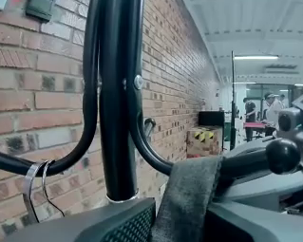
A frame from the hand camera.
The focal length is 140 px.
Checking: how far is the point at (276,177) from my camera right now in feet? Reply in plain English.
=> The z-distance from the camera to the point at (276,177) is 0.3 feet.
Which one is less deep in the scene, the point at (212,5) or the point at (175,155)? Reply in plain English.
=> Out of the point at (212,5) and the point at (175,155), closest to the camera is the point at (175,155).
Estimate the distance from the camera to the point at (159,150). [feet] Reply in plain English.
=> The camera is separated from the point at (159,150) by 3.5 feet.
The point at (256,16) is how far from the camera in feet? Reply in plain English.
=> The camera is separated from the point at (256,16) by 6.7 feet.
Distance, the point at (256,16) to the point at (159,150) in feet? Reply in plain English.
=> The estimated distance from the point at (159,150) to the point at (256,16) is 10.3 feet.
